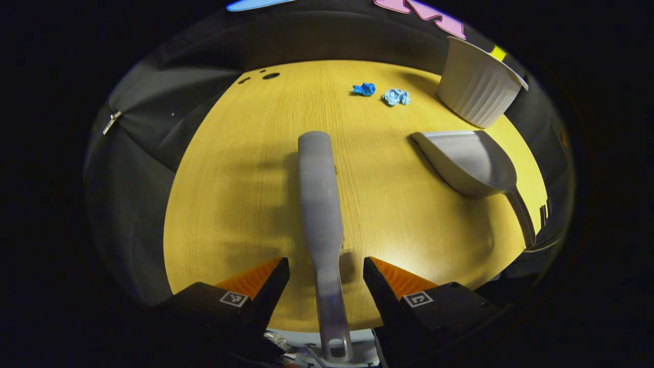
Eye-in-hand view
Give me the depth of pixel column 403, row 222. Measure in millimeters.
172

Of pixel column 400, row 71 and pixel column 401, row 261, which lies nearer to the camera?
pixel column 401, row 261

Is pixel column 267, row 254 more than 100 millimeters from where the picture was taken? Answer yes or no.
yes

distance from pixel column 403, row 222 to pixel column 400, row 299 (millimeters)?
121

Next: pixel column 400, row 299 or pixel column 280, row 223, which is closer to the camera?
pixel column 400, row 299

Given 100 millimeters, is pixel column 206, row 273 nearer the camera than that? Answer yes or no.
no

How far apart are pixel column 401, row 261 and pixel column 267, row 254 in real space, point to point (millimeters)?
148

